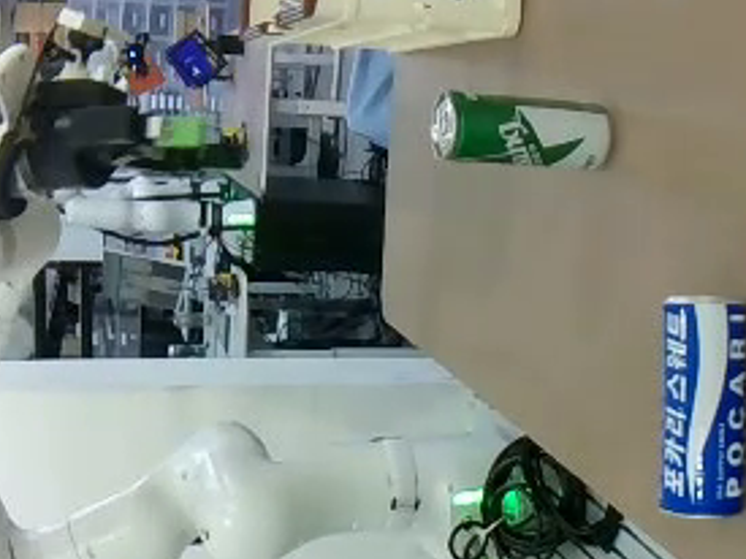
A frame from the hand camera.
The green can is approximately 5.2cm in width.
